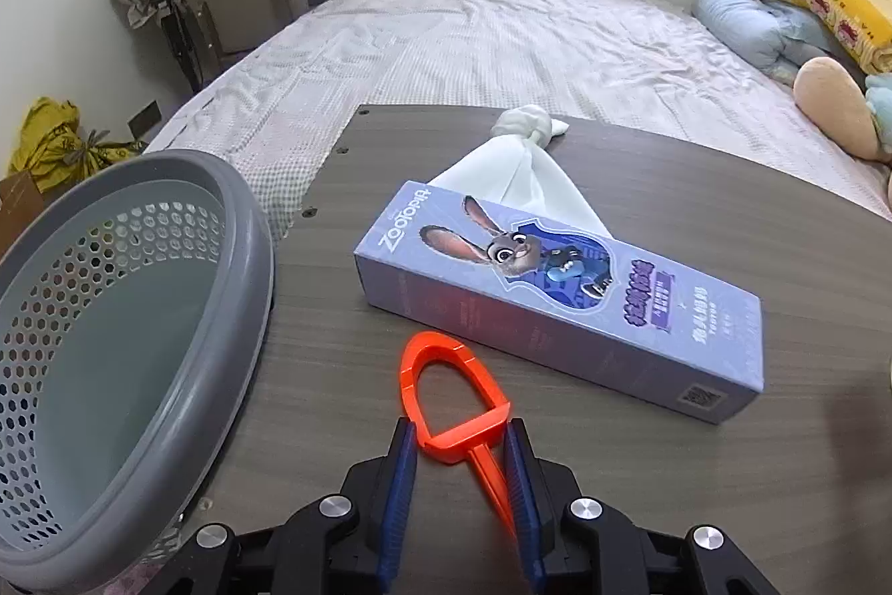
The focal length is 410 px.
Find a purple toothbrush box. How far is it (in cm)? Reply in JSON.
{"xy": [610, 312], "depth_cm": 12.4}
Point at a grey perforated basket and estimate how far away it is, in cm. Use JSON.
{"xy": [109, 346], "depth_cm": 25.8}
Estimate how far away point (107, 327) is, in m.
0.251
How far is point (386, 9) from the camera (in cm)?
70.8
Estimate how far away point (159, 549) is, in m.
0.102
